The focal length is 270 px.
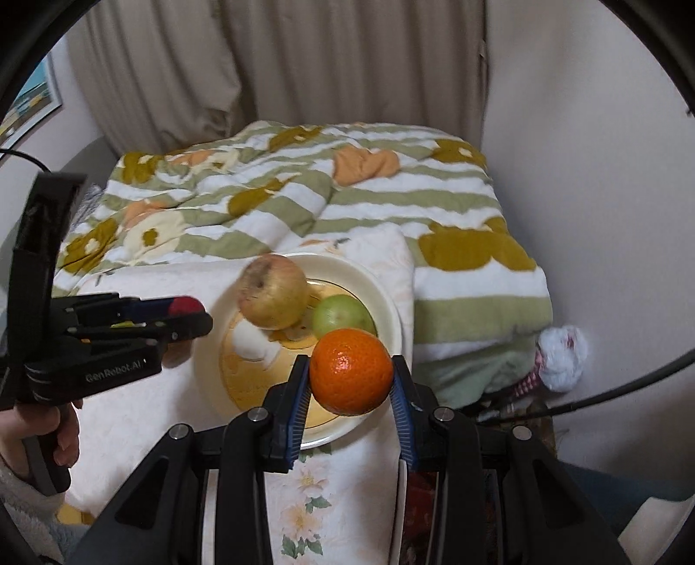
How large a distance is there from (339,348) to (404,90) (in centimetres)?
132.9

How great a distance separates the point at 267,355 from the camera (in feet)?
0.83

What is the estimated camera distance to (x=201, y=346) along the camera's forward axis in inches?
9.28

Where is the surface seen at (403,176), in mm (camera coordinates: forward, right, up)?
(724, 163, 357)

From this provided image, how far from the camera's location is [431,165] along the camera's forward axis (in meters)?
0.75

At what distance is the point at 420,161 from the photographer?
2.530 feet

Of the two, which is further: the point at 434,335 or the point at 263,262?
the point at 434,335

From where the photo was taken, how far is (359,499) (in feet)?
0.56

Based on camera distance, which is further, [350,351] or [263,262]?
[263,262]

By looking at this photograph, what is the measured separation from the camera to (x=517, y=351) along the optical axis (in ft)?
1.51

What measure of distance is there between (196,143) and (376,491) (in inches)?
62.95

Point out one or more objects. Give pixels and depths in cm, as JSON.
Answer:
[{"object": "orange", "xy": [351, 377], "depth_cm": 9.6}]

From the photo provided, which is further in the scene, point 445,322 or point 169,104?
point 169,104

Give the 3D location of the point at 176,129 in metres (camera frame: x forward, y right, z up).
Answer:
(0.982, -0.914, 0.890)

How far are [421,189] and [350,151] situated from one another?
27.3 centimetres

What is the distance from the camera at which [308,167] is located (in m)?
0.78

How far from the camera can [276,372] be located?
242 mm

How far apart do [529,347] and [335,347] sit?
539 mm
